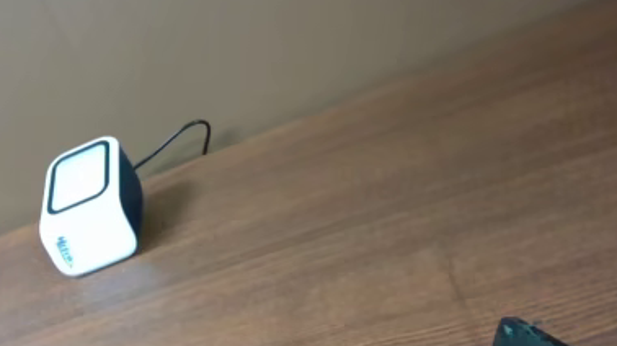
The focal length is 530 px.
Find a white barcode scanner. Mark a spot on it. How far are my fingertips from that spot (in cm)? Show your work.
Where the fingertips would meet: at (234, 341), depth ≈ 9.5 cm
White barcode scanner: at (93, 186), depth ≈ 52.1 cm
Ahead = object depth − fingertip depth = 52.1 − 9.5 = 42.6 cm
Right of the fingertips ≈ -13.9 cm
Down from the fingertips ≈ 0.5 cm
Straight-line distance = √(ahead² + right² + down²) = √(42.6² + (-13.9)² + 0.5²) = 44.8 cm
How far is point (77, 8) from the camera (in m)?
0.599
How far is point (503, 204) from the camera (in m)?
0.362
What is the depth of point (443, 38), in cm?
60.9
